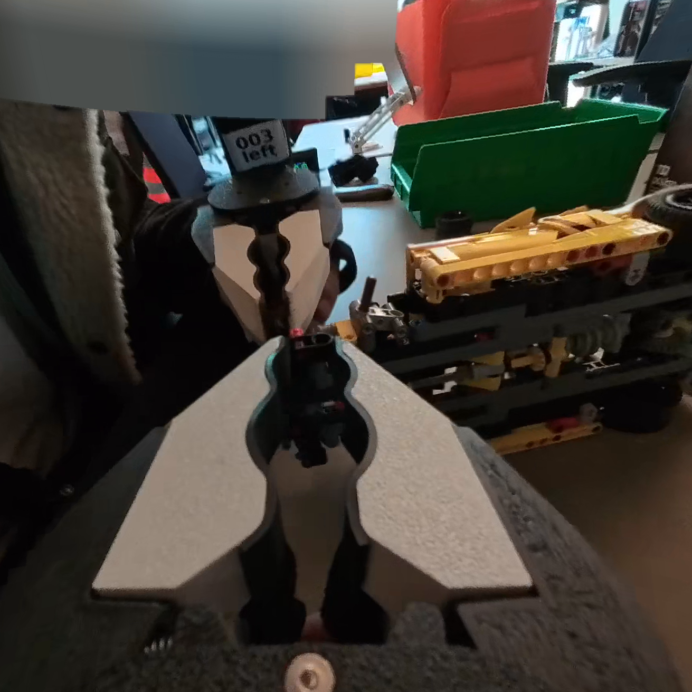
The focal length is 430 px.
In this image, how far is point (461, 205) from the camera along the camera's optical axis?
0.592m

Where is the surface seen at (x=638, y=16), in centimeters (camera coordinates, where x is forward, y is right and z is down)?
(286.9, 170.5, -191.3)

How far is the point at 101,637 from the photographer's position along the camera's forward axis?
5.1cm

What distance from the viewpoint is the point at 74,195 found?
26.7cm

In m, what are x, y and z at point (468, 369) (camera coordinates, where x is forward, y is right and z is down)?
(0.217, 0.060, 0.014)

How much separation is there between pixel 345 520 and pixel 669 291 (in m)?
0.194

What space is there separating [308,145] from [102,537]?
4.793 feet

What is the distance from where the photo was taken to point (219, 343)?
1.164 ft

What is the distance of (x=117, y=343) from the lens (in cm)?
32.6

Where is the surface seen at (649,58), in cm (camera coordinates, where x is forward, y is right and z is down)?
(125.1, 77.7, -73.1)

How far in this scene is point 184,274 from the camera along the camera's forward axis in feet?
1.312

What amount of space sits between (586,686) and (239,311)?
7.51 inches

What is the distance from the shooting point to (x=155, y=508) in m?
0.071

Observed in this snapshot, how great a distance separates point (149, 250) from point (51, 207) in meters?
0.126

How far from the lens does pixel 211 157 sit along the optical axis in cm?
198.3

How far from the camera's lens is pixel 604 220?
212 mm
